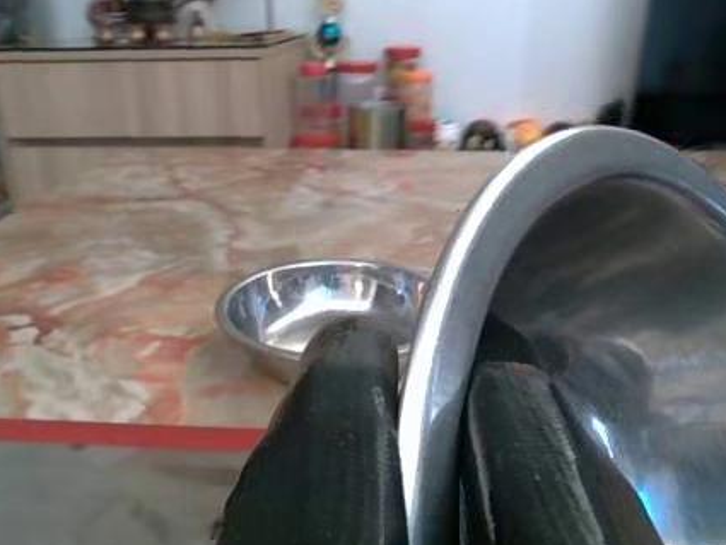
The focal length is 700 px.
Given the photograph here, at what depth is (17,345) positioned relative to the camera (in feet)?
1.788

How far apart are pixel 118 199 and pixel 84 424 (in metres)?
0.566

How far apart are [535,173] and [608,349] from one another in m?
0.073

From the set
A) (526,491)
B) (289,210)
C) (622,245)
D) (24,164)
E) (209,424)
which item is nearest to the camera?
(526,491)

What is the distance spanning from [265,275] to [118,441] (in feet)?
0.580

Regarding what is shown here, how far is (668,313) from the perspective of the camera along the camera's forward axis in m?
0.155

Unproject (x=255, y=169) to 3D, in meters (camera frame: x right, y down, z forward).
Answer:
(-0.172, -0.163, 1.110)

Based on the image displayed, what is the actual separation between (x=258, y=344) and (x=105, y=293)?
0.255m

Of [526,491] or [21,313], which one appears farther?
[21,313]

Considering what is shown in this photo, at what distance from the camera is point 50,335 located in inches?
22.20

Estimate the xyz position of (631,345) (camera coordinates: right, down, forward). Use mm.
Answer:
(61, 17, 158)

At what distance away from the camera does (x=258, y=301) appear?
54.6 centimetres

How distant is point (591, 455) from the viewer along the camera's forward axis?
6.7 centimetres

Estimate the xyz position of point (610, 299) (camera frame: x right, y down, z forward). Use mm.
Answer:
(54, 6, 152)

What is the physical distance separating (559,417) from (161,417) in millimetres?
419

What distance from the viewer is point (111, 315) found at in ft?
1.963

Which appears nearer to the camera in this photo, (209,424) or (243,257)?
(209,424)

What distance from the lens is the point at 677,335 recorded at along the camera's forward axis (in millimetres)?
158

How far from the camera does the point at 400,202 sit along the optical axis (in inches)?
36.52

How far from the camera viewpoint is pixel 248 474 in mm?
66

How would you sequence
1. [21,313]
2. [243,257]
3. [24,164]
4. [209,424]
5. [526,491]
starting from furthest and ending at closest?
[24,164]
[243,257]
[21,313]
[209,424]
[526,491]

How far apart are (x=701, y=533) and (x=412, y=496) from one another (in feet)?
0.398

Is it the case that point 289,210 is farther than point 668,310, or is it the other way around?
point 289,210
